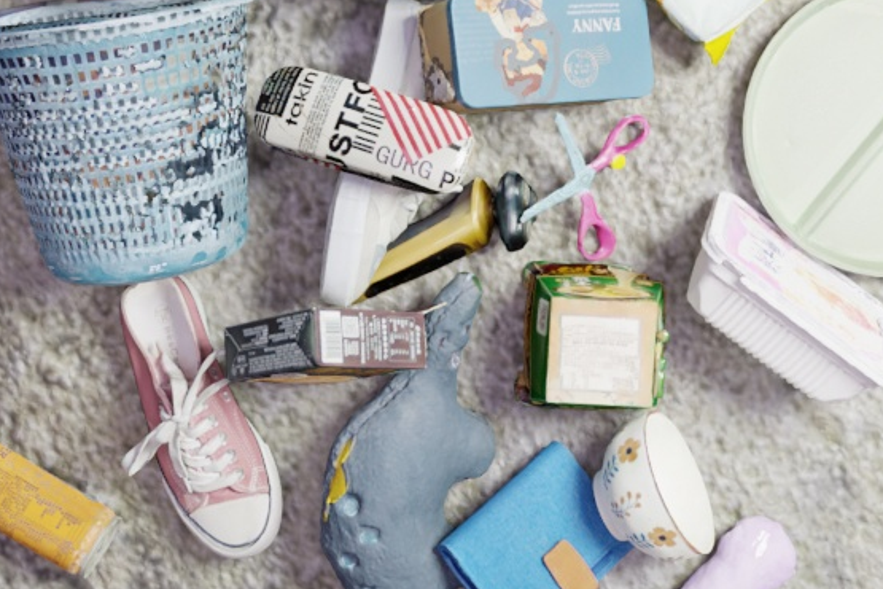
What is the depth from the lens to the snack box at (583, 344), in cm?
110.0
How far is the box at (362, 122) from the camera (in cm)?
103.8
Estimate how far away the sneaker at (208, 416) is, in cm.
112.6
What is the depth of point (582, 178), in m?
1.110
